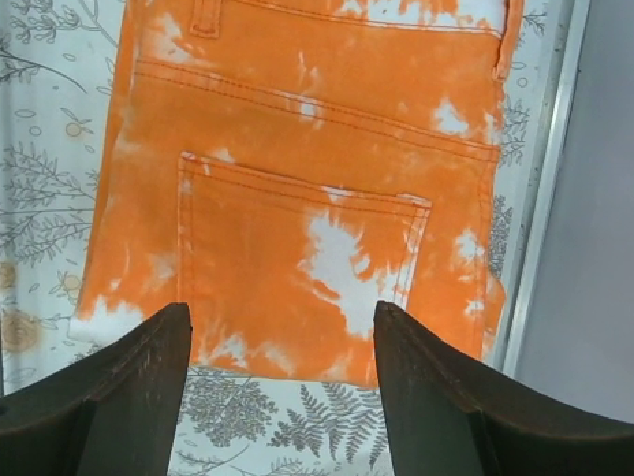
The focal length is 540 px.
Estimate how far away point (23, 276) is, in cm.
34.2
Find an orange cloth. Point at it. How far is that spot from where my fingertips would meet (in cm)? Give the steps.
Where the fingertips would meet: pixel (281, 314), depth ≈ 14.9 cm
Orange cloth: pixel (314, 62), depth ≈ 28.9 cm
Ahead = object depth - fingertip depth = 28.9 - 14.9 = 14.0 cm
Right of the fingertips ≈ 1.7 cm
Down from the fingertips ≈ -11.8 cm
Total distance = √(ahead² + right² + down²) = √(14.0² + 1.7² + (-11.8)²) = 18.4 cm
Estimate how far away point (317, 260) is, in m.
0.307
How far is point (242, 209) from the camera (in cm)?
29.7
